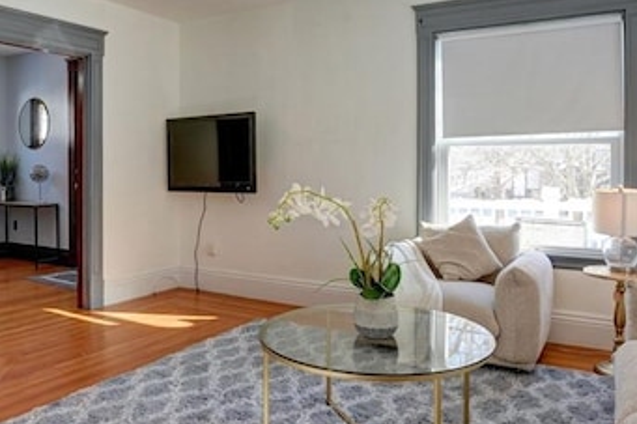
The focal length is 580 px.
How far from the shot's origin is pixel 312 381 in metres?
3.06

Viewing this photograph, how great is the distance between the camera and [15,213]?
7088 mm

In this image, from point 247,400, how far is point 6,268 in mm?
4810

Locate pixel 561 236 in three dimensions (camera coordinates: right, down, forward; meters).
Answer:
(1.59, 0.15, 3.90)

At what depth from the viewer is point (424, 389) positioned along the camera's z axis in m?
2.98

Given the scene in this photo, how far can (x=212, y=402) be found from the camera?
2.80m

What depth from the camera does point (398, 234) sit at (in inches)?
169

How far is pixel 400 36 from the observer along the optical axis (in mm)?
4258

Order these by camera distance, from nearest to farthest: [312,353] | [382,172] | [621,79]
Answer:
[312,353] < [621,79] < [382,172]

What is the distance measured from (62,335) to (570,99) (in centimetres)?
369

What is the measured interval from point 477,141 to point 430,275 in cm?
120

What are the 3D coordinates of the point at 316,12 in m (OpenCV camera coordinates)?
(-0.02, -1.62, 4.58)

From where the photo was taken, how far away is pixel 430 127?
4180mm

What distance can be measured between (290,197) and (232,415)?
105cm

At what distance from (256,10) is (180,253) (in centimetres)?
235

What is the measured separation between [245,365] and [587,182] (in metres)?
2.45

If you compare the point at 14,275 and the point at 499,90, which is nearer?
the point at 499,90

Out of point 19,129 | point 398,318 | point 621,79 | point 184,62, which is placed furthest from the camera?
point 19,129

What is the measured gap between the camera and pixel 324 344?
7.58 feet

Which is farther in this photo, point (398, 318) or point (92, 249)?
point (92, 249)

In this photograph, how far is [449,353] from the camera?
216 centimetres

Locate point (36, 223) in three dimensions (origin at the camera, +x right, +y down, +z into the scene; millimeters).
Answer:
(-3386, 124, 6829)

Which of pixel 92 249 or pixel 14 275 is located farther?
pixel 14 275
